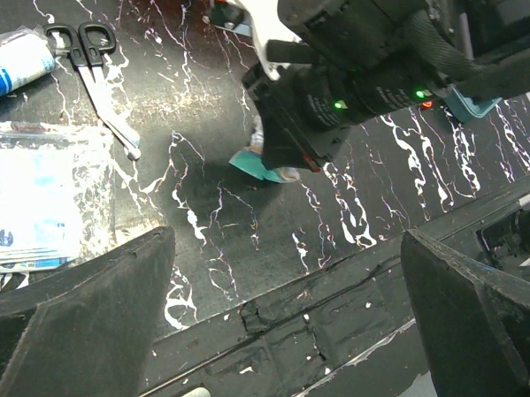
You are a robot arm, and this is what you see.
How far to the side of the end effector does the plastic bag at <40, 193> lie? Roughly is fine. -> left by 196 mm
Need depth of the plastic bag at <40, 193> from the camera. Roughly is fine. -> about 299 mm
